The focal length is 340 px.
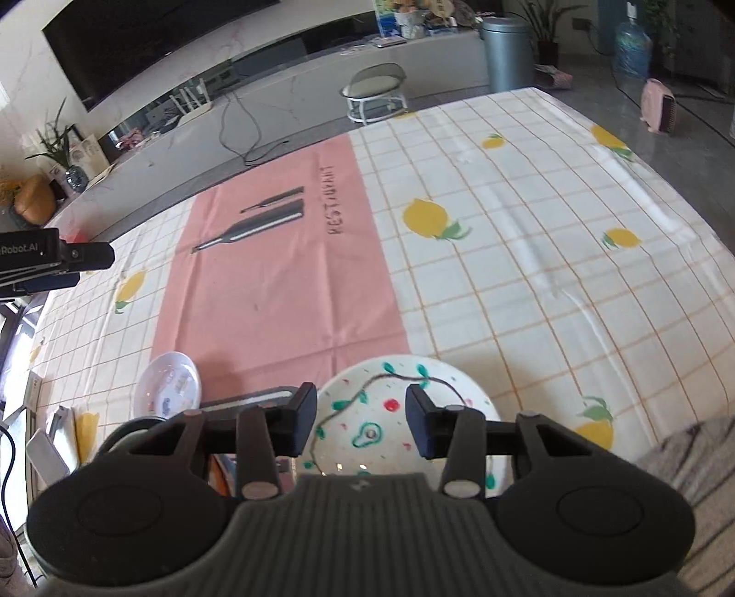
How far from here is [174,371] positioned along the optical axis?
1.055 ft

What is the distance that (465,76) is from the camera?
1411mm

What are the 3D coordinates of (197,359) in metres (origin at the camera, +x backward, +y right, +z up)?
(-0.335, -0.175, -0.054)

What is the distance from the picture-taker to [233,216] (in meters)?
0.472

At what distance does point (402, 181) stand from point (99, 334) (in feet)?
1.641

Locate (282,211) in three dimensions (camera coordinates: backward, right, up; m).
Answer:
(-0.442, -0.107, 0.132)

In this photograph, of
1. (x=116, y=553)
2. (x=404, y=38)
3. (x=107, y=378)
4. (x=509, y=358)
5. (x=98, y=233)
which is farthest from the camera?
(x=98, y=233)

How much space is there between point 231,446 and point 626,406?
269 mm

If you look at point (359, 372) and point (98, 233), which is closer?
point (359, 372)

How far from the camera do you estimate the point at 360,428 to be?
0.783 ft

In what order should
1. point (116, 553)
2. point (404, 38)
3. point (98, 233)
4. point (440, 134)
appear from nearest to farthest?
point (116, 553) < point (440, 134) < point (404, 38) < point (98, 233)

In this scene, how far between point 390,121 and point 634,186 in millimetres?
404

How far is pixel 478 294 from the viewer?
0.967ft

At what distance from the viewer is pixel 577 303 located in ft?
0.859

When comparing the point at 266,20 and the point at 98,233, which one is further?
the point at 98,233

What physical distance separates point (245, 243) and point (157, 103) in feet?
5.936

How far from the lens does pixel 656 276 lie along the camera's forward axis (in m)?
0.248

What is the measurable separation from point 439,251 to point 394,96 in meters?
1.243

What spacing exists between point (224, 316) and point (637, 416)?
0.408m

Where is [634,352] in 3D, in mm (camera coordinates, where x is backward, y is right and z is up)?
(-220, 228, -36)

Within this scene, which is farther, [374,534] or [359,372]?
[359,372]

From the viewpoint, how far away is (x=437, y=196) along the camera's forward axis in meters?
0.384

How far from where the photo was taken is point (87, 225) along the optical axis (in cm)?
162.6
